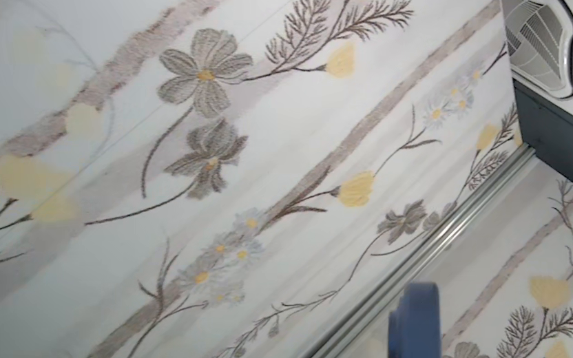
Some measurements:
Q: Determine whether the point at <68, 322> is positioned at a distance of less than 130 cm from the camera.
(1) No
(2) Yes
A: (2) Yes
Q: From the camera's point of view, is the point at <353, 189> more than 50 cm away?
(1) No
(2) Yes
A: (2) Yes
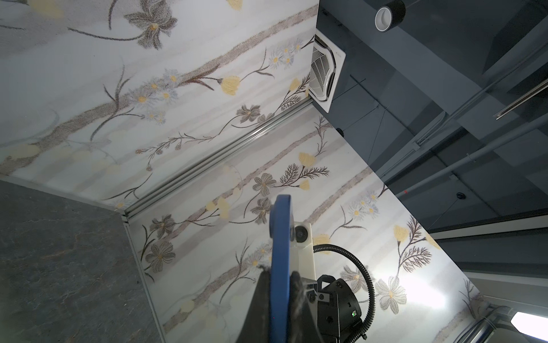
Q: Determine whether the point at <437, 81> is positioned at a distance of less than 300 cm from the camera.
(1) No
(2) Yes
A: (2) Yes
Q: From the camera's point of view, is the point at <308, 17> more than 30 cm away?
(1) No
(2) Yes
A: (2) Yes
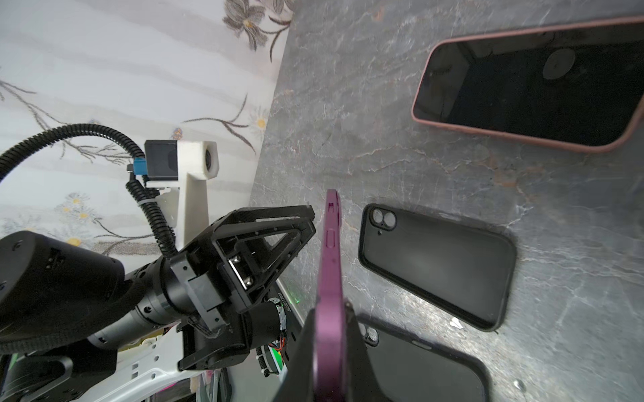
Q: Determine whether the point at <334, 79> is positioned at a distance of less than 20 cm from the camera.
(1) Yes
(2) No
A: (2) No
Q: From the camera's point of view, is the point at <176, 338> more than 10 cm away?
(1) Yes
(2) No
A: (1) Yes
